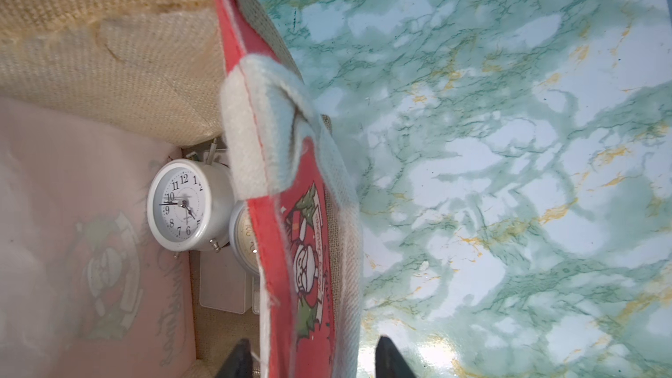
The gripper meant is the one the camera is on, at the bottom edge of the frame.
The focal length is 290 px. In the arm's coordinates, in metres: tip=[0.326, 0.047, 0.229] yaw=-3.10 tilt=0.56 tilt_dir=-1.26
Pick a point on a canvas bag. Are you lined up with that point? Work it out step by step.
Canvas bag: at (99, 37)
Spot straight below the gripper: (304, 356)
Gap right in the image: about -0.084 m
Gap up in the image: about 0.108 m
Image right, in the arm's axes = (cos(yaw), sin(yaw)) = (cos(-3.10), sin(-3.10)) = (-0.999, -0.042)
Image up, in the arm's axes = (-sin(yaw), cos(yaw)) = (0.042, -0.999)
Move = gap right * image right + gap up * image up = -0.084 * (-0.999, -0.042) + 0.108 * (0.042, -0.999) = (0.088, -0.104) m
Goal = tip + move = (0.326, 0.047) + (0.088, -0.104) = (0.414, -0.057) m
Distance to move = sqrt(0.088^2 + (-0.104)^2) = 0.136 m
Lined up (within 0.02 m)? 0.136 >= 0.02, so no
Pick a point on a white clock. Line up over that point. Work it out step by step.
White clock: at (190, 194)
Spot straight below the gripper: (304, 356)
Gap right in the image: about -0.135 m
Gap up in the image: about 0.058 m
Image right, in the arm's axes = (cos(yaw), sin(yaw)) = (cos(-3.10), sin(-3.10)) = (-0.999, -0.042)
Image up, in the arm's axes = (-sin(yaw), cos(yaw)) = (0.042, -0.999)
Move = gap right * image right + gap up * image up = -0.135 * (-0.999, -0.042) + 0.058 * (0.042, -0.999) = (0.137, -0.052) m
Goal = tip + move = (0.326, 0.047) + (0.137, -0.052) = (0.463, -0.005) m
Distance to move = sqrt(0.137^2 + (-0.052)^2) = 0.147 m
Already lined up (within 0.02 m)? 0.147 >= 0.02, so no
